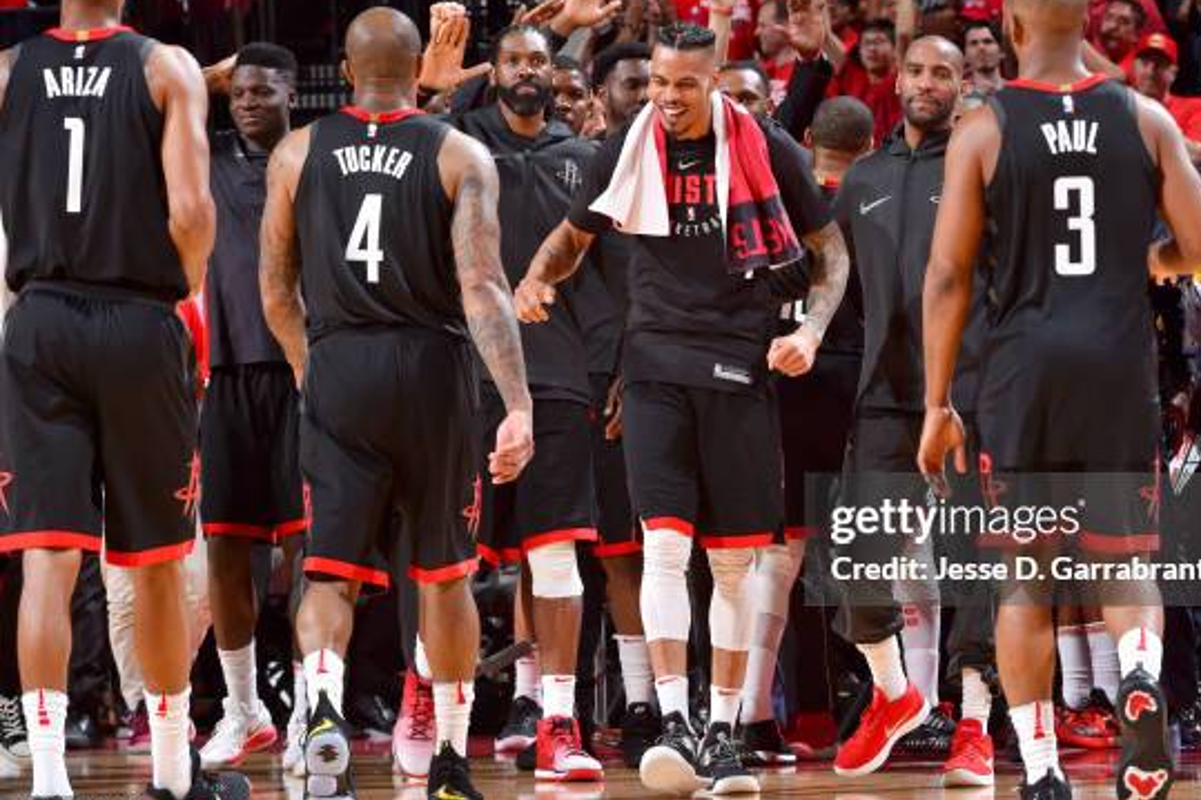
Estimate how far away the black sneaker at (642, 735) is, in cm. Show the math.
Edges: (639, 702), (636, 768)
True size across the view ≈ 24.5 cm
Size in the image = sqrt((639 - 636)^2 + (768 - 702)^2) = 66 px
Focal length ≈ 4840 px
Depth = focal length * true size / size in the image = 4840 * 24.5 / 66 = 1796.7 cm
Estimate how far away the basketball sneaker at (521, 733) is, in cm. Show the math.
Edges: (530, 697), (517, 766)
True size across the view ≈ 26.6 cm
Size in the image = sqrt((530 - 517)^2 + (766 - 697)^2) = 70 px
Depth = focal length * true size / size in the image = 4840 * 26.6 / 70 = 1839.2 cm
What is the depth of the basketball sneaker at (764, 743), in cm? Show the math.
Edges: (740, 748), (792, 748)
True size across the view ≈ 19.4 cm
Size in the image = 792 - 740 = 52 px
Depth = focal length * true size / size in the image = 4840 * 19.4 / 52 = 1805.7 cm
